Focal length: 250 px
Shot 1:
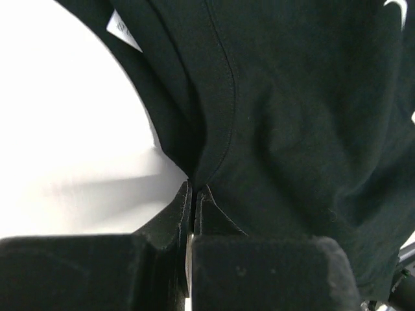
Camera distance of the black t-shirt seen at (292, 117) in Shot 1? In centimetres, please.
The estimated depth of the black t-shirt seen at (292, 117) in Shot 1 from the camera is 15.7cm.
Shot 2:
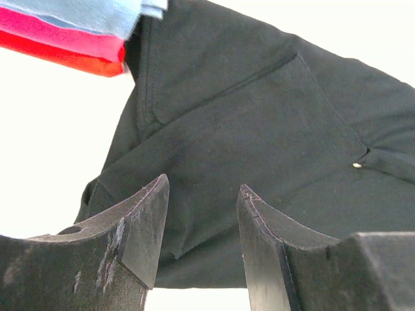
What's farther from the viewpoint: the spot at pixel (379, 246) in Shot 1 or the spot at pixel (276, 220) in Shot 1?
Measured from the camera, the farther of the spot at pixel (379, 246) in Shot 1 and the spot at pixel (276, 220) in Shot 1 is the spot at pixel (379, 246) in Shot 1.
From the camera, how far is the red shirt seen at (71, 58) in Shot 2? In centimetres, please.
The depth of the red shirt seen at (71, 58) in Shot 2 is 18.0cm.
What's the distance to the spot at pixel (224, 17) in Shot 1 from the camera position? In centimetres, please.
The distance from the camera to the spot at pixel (224, 17) in Shot 1 is 12.2cm.
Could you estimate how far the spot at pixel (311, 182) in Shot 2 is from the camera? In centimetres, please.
Along the camera's viewing axis, the spot at pixel (311, 182) in Shot 2 is 24.7cm out.
